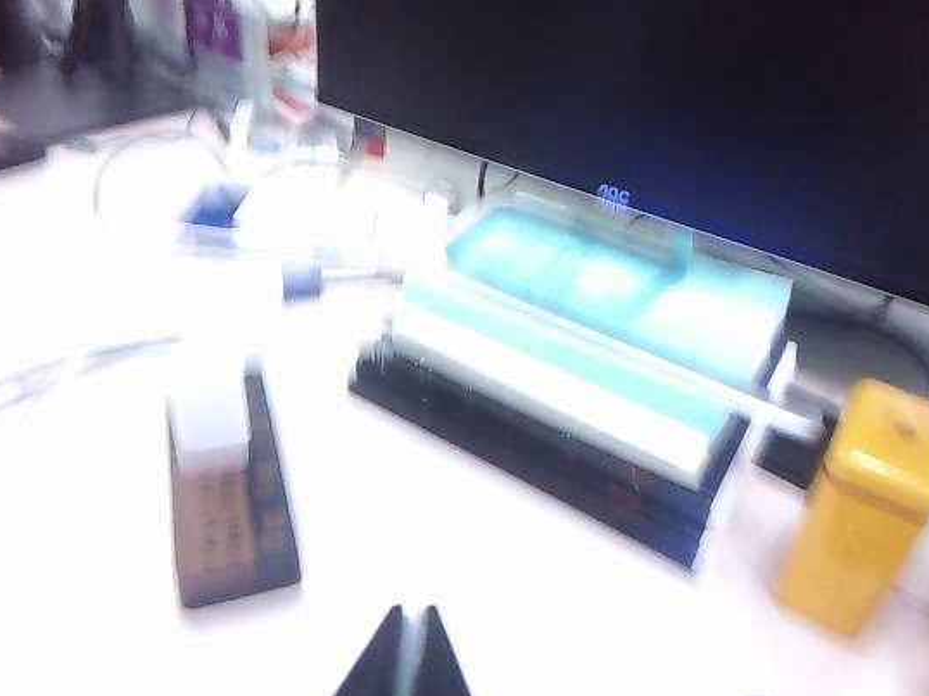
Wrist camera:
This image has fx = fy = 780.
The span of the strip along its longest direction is 13 cm.
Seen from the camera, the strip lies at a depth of 50 cm.
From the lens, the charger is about 49 cm away.
